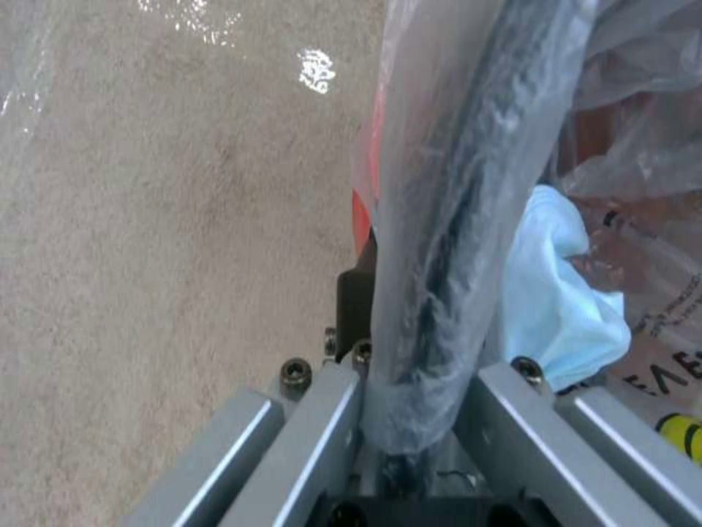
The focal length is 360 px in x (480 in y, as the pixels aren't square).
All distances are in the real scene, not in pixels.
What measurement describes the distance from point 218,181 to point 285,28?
0.599 ft

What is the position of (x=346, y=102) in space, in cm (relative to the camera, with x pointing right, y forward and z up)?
(-0.3, 47.9, 16.1)

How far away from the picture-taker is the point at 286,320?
0.448m

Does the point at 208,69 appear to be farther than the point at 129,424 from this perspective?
Yes

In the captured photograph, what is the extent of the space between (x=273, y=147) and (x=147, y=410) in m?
0.285

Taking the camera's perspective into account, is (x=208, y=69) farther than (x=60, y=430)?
Yes

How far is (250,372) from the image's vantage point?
0.439 meters

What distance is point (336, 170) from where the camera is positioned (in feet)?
1.539

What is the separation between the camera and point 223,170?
1.492 feet

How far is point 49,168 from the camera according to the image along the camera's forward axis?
16.49 inches

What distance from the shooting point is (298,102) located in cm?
47.4

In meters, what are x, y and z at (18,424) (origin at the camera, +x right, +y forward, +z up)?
(-0.364, 0.388, -0.135)

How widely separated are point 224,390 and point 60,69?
0.359 meters

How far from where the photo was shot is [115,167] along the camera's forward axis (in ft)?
1.405

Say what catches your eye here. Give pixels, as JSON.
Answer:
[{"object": "pale-blue face mask", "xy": [556, 307]}]

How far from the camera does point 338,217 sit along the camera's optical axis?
0.464m

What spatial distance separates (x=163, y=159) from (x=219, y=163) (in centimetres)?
6.6
